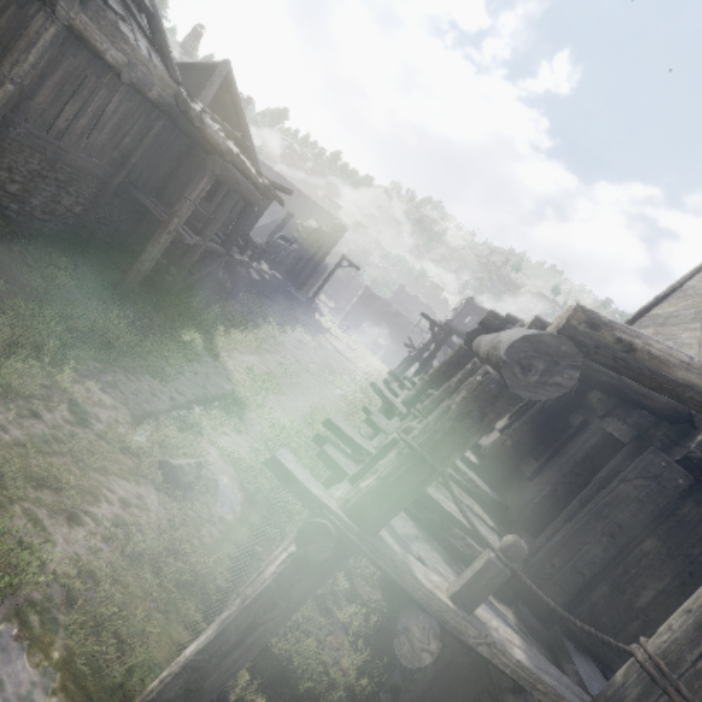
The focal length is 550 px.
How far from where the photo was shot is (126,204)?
52.2ft

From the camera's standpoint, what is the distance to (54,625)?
5.32 m

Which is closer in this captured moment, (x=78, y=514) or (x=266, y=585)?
(x=266, y=585)

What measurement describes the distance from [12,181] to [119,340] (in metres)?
4.39

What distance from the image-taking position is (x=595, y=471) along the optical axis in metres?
8.55

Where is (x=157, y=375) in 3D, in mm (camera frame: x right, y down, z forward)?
(-3984, 424, 11360)

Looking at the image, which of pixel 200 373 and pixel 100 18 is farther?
pixel 200 373

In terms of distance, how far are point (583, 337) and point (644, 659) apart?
2.38 m

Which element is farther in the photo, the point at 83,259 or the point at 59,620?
the point at 83,259

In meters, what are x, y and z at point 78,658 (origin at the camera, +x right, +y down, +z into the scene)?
(-2.46, 2.70, 5.29)

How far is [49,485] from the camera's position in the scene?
6.79 m

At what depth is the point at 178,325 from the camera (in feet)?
50.1

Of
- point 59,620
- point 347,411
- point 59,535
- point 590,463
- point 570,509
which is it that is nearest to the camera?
point 59,620

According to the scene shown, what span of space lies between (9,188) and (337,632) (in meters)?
11.0

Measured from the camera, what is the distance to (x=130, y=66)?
12030 millimetres

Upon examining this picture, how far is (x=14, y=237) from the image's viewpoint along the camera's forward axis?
12.4 metres

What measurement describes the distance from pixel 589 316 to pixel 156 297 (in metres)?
14.3

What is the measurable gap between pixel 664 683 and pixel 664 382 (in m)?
2.13

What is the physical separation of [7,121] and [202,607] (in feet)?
31.8

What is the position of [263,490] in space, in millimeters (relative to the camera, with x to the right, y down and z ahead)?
(-1642, 2477, 10529)

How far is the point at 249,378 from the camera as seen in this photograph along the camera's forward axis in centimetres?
1579

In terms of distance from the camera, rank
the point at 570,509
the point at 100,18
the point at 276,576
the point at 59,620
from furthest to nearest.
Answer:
1. the point at 100,18
2. the point at 570,509
3. the point at 59,620
4. the point at 276,576

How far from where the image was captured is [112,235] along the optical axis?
1640cm
